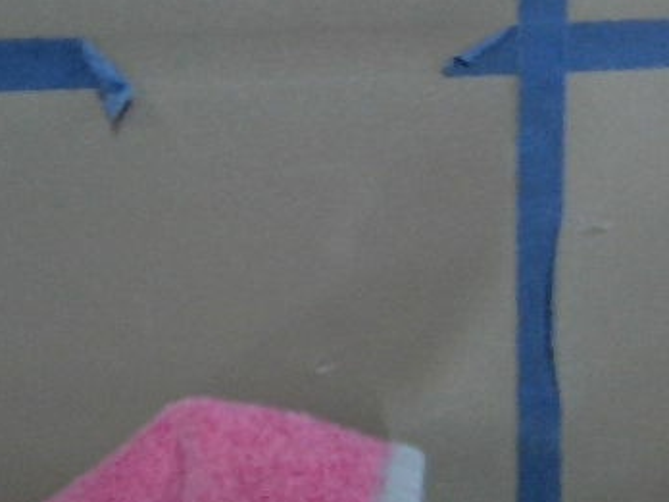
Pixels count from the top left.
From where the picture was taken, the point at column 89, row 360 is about 0.180 m away.
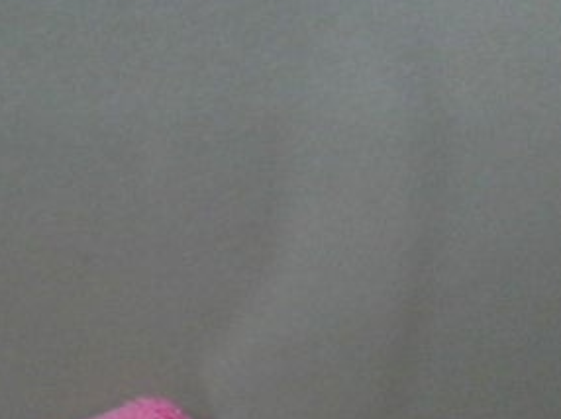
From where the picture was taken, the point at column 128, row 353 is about 0.220 m away.
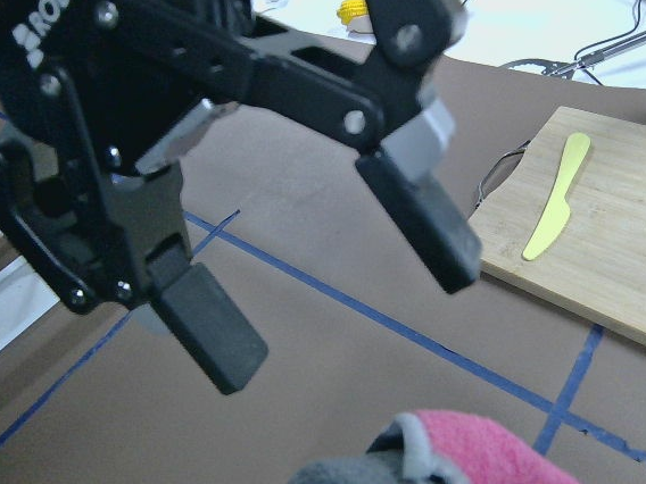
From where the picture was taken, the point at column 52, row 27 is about 0.132 m away.
